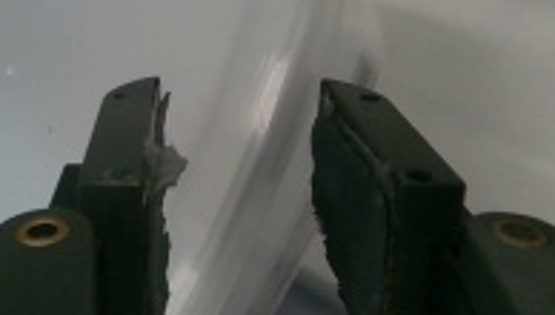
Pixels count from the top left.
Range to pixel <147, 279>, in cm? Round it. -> Looks like 8 centimetres.
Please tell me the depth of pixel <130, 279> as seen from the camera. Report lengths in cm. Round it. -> It's roughly 7 centimetres from the lens.
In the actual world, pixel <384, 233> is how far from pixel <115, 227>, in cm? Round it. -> approx 3 centimetres
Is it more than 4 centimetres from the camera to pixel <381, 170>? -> yes
